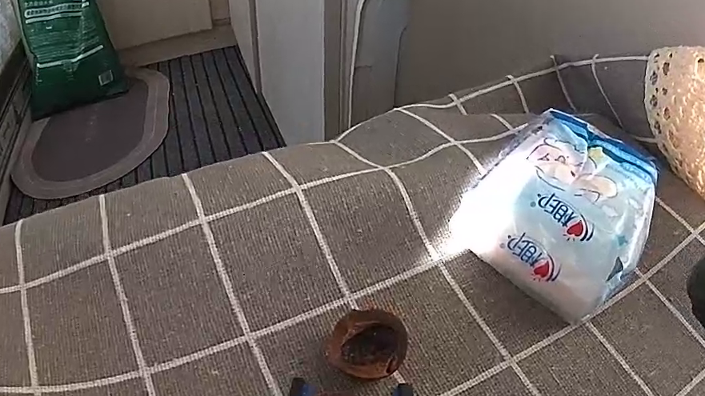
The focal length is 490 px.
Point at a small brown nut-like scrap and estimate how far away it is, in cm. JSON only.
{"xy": [365, 343], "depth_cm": 13.5}
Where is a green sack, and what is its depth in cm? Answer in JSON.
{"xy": [72, 54], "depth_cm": 98.1}
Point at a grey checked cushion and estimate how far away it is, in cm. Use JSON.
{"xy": [103, 343], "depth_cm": 13.1}
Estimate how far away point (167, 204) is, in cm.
15.7
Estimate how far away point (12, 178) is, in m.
0.875
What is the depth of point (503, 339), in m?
0.144
